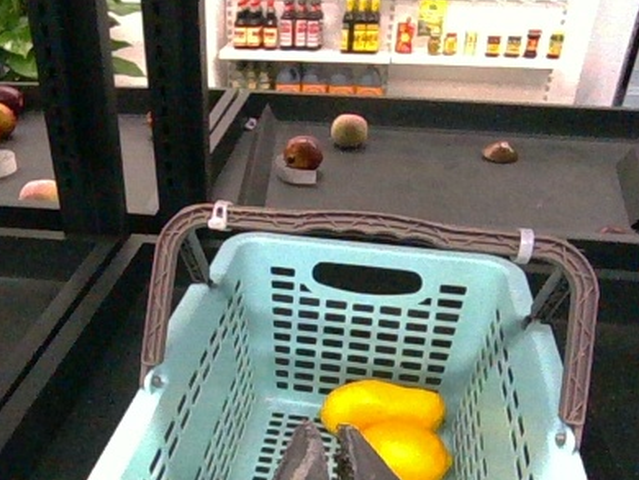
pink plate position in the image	not in this picture
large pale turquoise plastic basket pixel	(226, 380)
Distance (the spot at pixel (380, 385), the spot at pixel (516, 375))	170 millimeters
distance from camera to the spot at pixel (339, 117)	1549 millimeters
